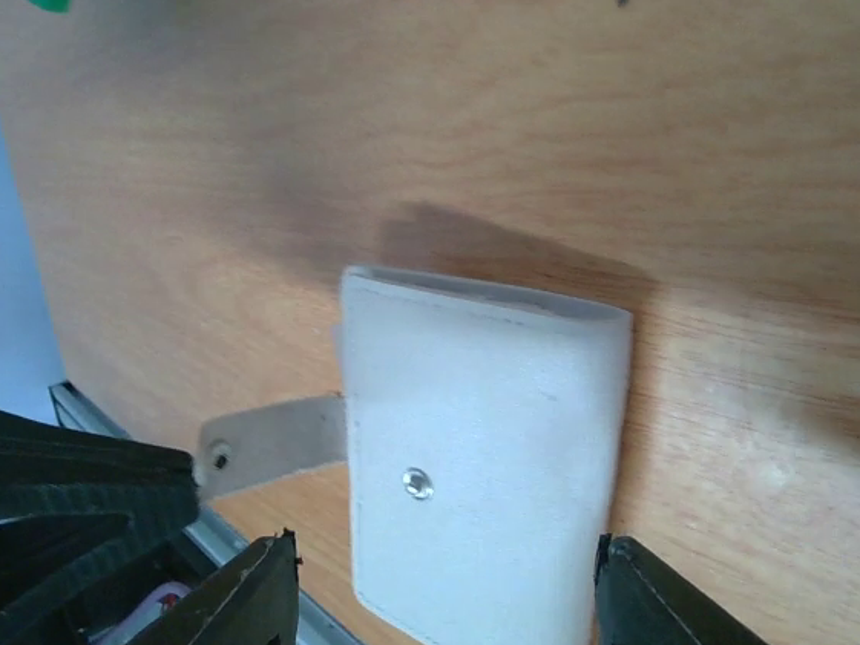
Measured from the fingertips, the holder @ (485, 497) is 5.1 cm away.
